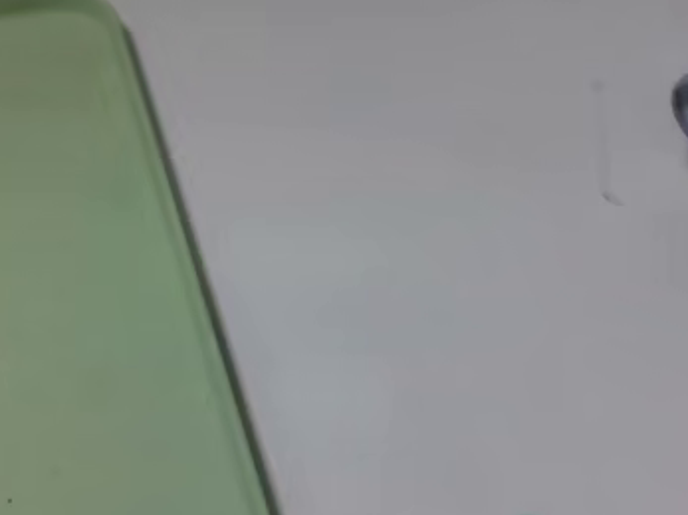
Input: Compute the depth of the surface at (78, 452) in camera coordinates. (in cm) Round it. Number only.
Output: 44
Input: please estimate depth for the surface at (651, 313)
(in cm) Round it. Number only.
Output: 50
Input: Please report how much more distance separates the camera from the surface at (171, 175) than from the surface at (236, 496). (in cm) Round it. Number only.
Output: 11
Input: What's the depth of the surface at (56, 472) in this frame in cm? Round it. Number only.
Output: 44
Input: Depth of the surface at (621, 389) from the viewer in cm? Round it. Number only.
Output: 47
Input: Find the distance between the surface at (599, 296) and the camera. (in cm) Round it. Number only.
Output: 50
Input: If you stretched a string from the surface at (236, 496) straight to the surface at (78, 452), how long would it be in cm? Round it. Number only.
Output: 6
